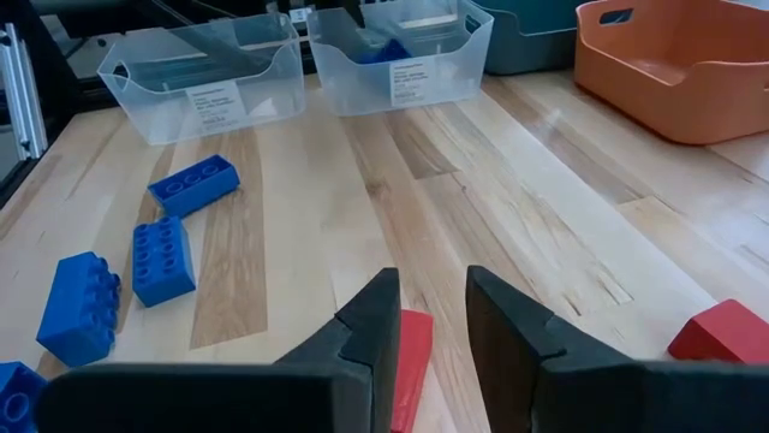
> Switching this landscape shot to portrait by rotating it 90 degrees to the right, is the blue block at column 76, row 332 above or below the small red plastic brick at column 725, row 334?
above
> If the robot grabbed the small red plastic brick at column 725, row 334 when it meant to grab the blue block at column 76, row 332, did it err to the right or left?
right
